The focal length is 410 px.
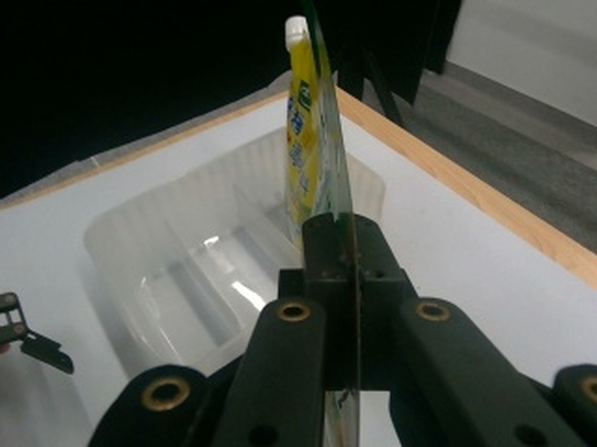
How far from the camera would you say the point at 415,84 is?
1.449 metres

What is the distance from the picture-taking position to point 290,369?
2.31 inches

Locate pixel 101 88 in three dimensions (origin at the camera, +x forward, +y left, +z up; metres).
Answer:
(1.272, 0.620, 0.426)

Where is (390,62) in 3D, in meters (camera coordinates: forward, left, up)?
(1.486, -0.340, 0.594)

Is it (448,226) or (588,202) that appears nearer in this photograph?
(448,226)

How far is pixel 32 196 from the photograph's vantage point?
49.3cm

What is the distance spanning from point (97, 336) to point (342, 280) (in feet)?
1.160

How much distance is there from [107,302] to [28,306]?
76mm

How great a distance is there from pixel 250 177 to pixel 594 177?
150.1cm

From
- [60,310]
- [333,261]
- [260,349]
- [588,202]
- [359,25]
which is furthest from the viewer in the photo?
[359,25]

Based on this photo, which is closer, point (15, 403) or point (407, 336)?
point (407, 336)

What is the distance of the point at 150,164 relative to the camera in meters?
0.527

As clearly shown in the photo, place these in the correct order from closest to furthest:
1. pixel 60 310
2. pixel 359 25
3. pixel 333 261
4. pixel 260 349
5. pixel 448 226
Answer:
pixel 260 349
pixel 333 261
pixel 60 310
pixel 448 226
pixel 359 25

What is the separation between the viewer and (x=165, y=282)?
15.73 inches

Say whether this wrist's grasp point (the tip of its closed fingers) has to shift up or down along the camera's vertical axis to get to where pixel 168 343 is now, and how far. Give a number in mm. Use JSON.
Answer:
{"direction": "down", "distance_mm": 98}

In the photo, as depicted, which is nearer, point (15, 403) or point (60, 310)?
point (15, 403)

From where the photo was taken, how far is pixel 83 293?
39.8 cm

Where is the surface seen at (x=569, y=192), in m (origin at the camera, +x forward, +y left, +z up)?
(1.381, -0.935, 0.106)

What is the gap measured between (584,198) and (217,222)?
4.651 ft

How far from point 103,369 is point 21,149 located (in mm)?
1193

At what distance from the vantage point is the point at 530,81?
160.9 cm

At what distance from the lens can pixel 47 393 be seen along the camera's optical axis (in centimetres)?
33.3

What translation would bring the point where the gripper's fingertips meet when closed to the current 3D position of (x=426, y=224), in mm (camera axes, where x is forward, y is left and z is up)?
(329, -130, 7)

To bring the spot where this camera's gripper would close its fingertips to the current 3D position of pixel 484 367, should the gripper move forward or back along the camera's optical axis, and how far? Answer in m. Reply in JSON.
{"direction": "back", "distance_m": 0.055}

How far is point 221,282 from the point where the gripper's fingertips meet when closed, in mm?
304

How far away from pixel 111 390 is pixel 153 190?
171mm

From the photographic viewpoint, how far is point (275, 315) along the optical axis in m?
0.071
